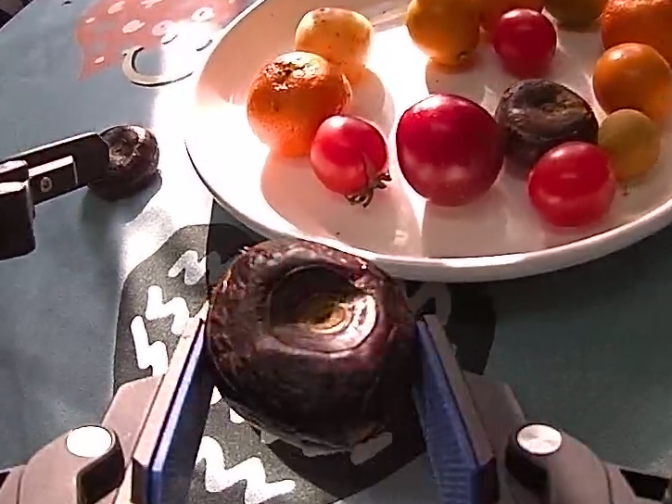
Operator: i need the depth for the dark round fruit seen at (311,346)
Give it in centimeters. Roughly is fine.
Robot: 11 centimeters.
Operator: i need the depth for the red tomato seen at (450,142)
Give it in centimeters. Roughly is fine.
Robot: 19 centimeters.
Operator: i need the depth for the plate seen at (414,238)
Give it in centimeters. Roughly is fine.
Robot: 20 centimeters.
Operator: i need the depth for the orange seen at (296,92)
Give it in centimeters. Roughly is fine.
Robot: 23 centimeters.
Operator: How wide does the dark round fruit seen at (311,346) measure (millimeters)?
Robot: 43 millimeters.
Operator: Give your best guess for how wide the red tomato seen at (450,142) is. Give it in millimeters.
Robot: 37 millimeters.
